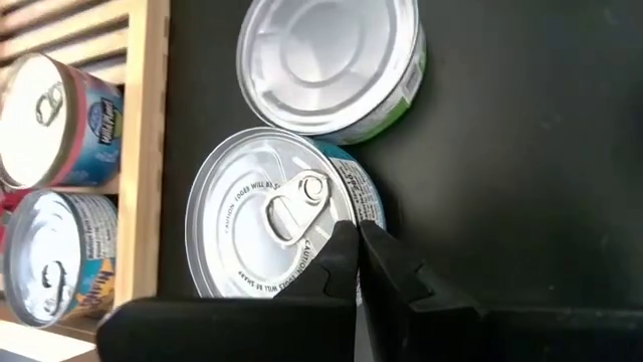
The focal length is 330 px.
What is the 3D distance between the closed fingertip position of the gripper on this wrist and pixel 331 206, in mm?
14

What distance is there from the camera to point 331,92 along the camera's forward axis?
12.9 cm

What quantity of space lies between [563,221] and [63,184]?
26.4 cm

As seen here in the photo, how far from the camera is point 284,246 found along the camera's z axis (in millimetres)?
116

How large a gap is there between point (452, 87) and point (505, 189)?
5.0 centimetres

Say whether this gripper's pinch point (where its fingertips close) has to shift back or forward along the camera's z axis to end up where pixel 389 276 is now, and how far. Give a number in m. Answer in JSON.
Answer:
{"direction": "back", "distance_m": 0.041}

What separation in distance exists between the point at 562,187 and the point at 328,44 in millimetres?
108

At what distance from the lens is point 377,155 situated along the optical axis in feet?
0.517

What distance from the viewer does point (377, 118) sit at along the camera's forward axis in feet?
0.422

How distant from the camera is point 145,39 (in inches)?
8.07

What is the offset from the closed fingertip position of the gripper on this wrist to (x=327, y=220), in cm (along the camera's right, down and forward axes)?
(-0.9, -0.7, 0.1)

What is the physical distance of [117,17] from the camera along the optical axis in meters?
0.242

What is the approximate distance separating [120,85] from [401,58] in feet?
0.696

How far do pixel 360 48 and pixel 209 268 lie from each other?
106mm

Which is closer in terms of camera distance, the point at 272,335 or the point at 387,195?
the point at 272,335

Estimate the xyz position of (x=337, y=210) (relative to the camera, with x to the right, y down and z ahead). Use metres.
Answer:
(0.004, 0.009, 0.110)

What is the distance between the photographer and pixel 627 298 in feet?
0.379

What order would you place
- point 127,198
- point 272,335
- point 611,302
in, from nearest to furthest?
point 272,335
point 611,302
point 127,198

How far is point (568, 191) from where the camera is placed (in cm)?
12.5

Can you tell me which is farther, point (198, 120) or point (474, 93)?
point (198, 120)

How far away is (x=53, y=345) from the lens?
20.2 cm

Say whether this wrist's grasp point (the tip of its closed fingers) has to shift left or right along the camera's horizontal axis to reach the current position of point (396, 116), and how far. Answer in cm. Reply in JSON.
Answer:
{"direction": "right", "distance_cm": 2.0}

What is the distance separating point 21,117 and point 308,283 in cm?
24.1

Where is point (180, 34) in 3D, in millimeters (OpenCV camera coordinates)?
(-98, -101, 220)

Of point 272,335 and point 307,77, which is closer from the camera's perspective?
point 272,335

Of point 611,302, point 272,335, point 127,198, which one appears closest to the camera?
point 272,335

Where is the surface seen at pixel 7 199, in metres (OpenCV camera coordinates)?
(-0.240, 0.012, 0.245)
